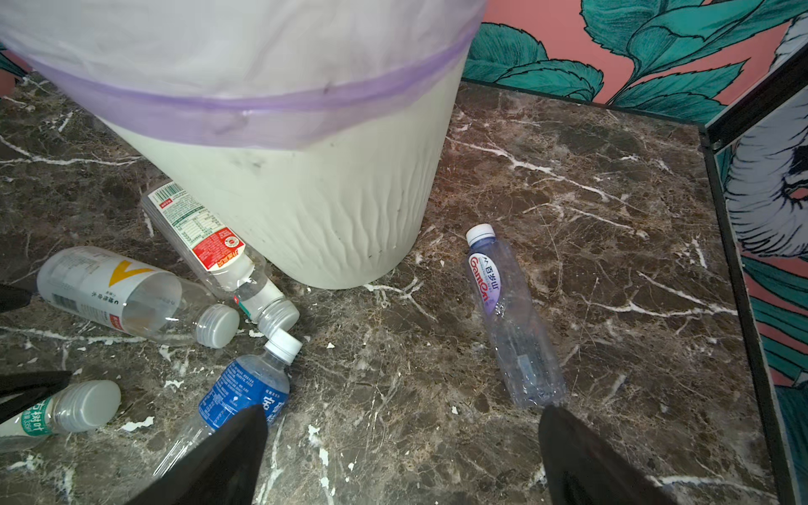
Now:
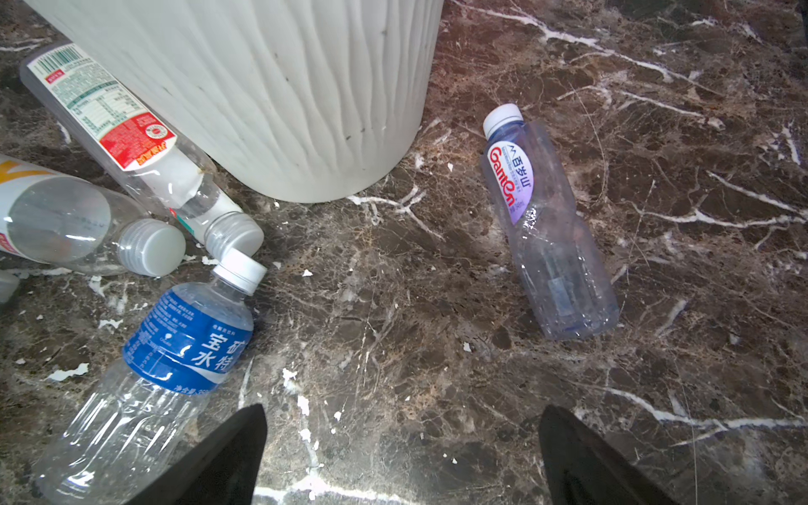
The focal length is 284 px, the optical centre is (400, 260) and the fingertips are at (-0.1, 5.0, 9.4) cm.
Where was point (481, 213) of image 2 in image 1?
[465, 300]
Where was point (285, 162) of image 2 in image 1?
[324, 269]
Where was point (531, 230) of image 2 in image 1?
[502, 317]
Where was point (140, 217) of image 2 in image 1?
[211, 302]
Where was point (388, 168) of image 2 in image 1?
[395, 264]
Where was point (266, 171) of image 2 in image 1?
[310, 273]
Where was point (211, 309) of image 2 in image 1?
[265, 377]
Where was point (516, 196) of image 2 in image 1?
[488, 295]
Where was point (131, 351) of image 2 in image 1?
[207, 409]
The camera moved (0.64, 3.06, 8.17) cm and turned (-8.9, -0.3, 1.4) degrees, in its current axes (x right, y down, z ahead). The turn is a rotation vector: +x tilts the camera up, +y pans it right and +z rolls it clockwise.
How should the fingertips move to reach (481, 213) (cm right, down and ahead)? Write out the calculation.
Same point in image 1: (465, 300)
Lens distortion: small, but non-square pixels can throw off triangulation
Depth by eye ≈ 26.4 cm
Right of the camera ≈ 7.5 cm
Down from the camera ≈ -4.1 cm
Offset = (right, down, depth) - fingertips = (7.5, -4.1, 26.4) - (-0.1, 5.0, 9.4) = (7.6, -9.1, 17.0) cm
Between the fingers? no
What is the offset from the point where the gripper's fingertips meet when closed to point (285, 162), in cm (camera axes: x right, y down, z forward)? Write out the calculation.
Same point in image 1: (324, 269)
Lens distortion: small, but non-square pixels can throw off triangulation
Depth by eye ≈ 19.2 cm
Right of the camera ≈ -7.8 cm
Down from the camera ≈ -6.2 cm
Offset = (right, down, depth) - fingertips = (-7.8, -6.2, 19.2) - (-0.1, 5.0, 9.4) = (-7.7, -11.2, 9.8) cm
Between the fingers? no
